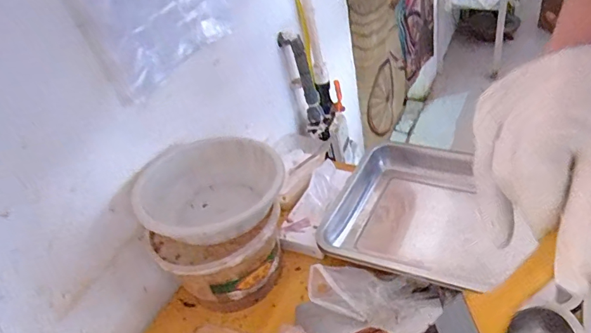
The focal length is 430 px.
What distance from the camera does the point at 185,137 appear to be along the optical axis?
74.2 centimetres

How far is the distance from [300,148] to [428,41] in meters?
1.609

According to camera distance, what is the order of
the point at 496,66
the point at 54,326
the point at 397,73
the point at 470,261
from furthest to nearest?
the point at 496,66
the point at 397,73
the point at 470,261
the point at 54,326

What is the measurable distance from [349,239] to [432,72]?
203.5 centimetres

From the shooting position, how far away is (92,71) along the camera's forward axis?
0.576m

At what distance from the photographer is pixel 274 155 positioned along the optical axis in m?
0.640

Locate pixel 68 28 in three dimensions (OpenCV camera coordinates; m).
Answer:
(-0.247, -0.154, 0.534)

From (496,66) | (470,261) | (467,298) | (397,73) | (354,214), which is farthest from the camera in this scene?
(496,66)

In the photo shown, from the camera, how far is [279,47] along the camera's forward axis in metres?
0.915

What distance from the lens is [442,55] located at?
2675mm

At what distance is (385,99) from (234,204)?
108.9cm

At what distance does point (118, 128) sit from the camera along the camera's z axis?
641 mm

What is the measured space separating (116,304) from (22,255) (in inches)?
6.69

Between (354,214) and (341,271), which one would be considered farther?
(354,214)

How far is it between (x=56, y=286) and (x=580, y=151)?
58.6 centimetres

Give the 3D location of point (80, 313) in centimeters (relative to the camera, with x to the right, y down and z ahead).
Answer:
(-27.0, 18.9, 60.5)

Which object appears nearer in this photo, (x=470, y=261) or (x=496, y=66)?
(x=470, y=261)

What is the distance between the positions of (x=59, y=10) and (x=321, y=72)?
64.0 centimetres

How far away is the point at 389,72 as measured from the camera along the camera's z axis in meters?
1.637

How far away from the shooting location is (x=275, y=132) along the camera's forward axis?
95.9 centimetres

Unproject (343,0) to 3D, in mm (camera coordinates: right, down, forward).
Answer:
(140, -461, 1210)

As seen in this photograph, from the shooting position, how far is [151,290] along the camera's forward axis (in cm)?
70.8

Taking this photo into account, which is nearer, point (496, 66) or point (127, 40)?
point (127, 40)
